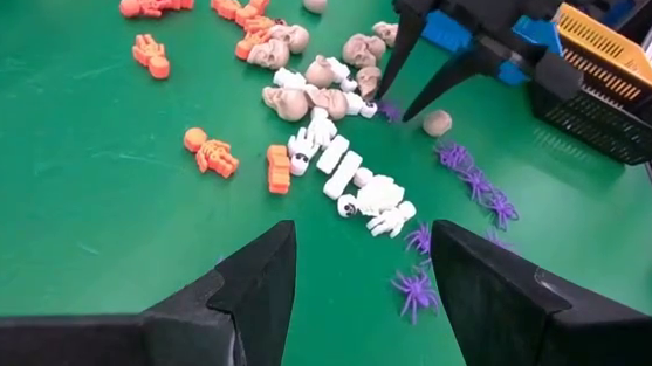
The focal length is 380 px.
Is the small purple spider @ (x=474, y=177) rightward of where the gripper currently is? yes
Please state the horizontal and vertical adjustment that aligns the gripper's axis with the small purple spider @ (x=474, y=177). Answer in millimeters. It's 108 millimeters right and 54 millimeters down in the gripper's frame.
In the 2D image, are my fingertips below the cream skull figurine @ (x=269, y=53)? Yes.
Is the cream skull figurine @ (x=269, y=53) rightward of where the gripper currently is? no
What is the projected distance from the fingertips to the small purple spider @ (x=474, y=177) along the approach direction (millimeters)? Approx. 192 millimeters.
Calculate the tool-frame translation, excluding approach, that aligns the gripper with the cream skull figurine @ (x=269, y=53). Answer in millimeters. It's 51 millimeters left and 43 millimeters up.
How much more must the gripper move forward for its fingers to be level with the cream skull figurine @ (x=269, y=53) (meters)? 0.178 meters in the pointing direction.
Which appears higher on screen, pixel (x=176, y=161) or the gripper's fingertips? In the shot, pixel (x=176, y=161) appears higher than the gripper's fingertips.
